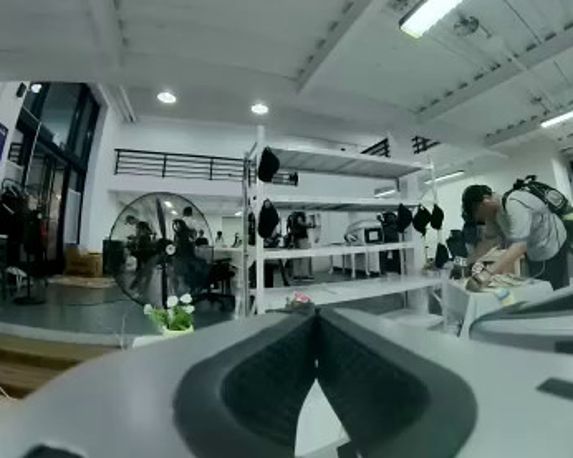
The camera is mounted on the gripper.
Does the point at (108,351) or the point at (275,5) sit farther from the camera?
The point at (108,351)
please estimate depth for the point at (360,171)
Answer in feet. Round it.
9 ft
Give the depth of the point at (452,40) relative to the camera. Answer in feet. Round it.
5 ft
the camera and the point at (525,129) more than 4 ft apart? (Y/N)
Y
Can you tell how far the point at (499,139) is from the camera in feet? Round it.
12 ft
